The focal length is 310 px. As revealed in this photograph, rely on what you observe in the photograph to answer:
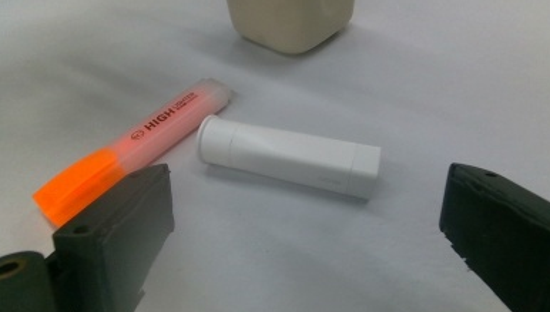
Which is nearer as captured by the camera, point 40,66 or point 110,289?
point 110,289

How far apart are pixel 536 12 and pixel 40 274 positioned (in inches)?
13.51

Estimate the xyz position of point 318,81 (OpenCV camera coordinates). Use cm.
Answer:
(3.0, -5.1, 21.2)

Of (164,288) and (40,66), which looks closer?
(164,288)

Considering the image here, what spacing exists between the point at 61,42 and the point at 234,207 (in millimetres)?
263

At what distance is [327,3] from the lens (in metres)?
0.211

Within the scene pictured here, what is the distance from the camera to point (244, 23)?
0.237m

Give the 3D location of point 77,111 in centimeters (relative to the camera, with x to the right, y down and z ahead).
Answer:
(-13.8, -3.1, 21.7)

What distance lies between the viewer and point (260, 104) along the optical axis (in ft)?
0.664

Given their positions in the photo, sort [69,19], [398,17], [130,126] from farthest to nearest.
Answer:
1. [69,19]
2. [398,17]
3. [130,126]

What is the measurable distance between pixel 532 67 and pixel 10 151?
0.341 meters

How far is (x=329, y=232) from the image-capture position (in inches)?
5.46

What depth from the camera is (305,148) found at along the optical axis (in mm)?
145

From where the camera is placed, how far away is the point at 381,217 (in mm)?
141

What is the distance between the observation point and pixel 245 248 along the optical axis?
13.8cm

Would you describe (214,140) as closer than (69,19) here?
Yes

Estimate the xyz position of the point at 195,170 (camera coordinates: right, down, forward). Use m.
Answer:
(-0.043, 0.008, 0.171)

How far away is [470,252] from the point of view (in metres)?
0.081

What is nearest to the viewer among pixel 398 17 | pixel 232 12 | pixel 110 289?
pixel 110 289

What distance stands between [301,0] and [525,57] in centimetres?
15.8

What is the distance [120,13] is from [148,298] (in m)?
0.303

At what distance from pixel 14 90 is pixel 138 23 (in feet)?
0.394

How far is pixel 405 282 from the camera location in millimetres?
121
